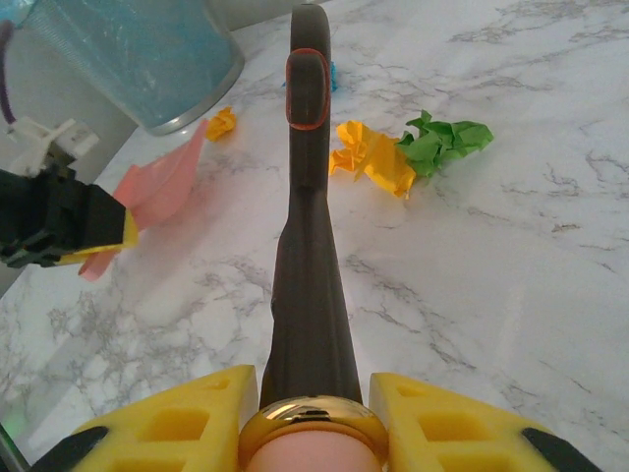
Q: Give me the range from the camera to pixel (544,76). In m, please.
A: 0.317 m
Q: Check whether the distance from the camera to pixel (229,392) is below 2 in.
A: no
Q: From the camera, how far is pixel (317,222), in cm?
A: 13.7 cm
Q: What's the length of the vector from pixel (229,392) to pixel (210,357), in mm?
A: 260 mm
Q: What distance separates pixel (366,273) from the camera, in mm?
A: 292 mm
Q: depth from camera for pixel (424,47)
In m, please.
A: 0.420 m
